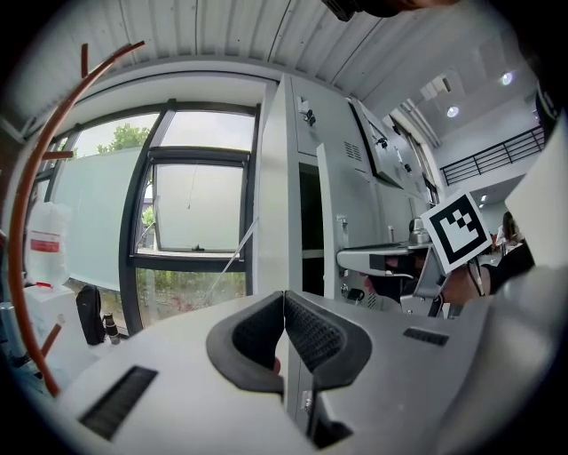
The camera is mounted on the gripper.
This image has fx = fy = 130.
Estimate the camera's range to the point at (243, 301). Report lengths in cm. The camera is 8.5 cm from the point at (243, 301).
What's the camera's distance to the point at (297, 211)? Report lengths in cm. Depth: 28.5 cm.
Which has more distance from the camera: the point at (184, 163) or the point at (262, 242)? Probably the point at (184, 163).
